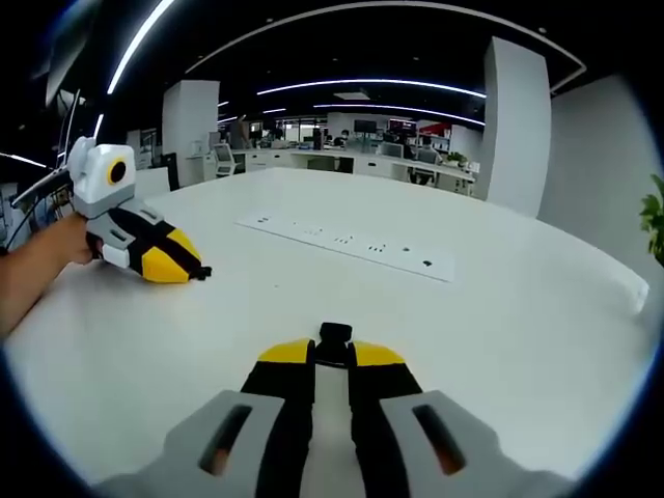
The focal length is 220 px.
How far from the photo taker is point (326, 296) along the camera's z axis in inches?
6.87

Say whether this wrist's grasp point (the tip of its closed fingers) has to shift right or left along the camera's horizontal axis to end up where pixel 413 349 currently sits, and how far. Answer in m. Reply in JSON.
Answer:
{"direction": "right", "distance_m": 0.043}

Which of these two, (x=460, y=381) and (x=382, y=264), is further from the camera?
(x=382, y=264)

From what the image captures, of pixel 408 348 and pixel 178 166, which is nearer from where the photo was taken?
pixel 408 348

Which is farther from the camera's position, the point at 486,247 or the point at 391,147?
the point at 391,147

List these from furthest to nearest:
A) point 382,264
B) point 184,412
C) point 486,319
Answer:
1. point 382,264
2. point 486,319
3. point 184,412

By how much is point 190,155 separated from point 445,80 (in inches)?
197.32

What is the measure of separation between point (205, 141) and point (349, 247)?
4562 millimetres

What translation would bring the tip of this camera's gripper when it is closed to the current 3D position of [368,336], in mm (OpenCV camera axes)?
(14, 2, 10)

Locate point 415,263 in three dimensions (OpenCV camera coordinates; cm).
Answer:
(9.1, 1.4, 22.3)

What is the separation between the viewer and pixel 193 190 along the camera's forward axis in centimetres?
53.4

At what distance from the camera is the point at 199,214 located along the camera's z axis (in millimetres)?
345

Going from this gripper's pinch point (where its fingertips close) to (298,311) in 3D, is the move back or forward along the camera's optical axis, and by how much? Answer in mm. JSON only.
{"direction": "forward", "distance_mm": 29}

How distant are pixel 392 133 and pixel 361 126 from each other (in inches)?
28.64

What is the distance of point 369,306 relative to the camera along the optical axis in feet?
0.54

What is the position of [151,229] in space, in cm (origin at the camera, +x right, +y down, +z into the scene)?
(-19.0, -2.2, 17.7)

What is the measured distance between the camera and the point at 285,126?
15.277 ft

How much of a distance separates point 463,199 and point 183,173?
447.2cm

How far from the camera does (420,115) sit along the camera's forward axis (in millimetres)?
4151

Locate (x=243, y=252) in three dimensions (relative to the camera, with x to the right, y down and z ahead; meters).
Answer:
(-0.097, 0.003, 0.230)

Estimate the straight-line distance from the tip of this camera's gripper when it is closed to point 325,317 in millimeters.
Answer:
30

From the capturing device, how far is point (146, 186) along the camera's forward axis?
1.37 m

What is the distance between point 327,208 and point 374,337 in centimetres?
27.9

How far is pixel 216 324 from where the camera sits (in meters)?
0.14

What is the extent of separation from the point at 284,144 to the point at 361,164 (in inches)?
68.50

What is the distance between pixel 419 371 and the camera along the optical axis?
0.11m

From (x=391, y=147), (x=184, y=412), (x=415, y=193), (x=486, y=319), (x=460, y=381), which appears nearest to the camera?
(x=184, y=412)
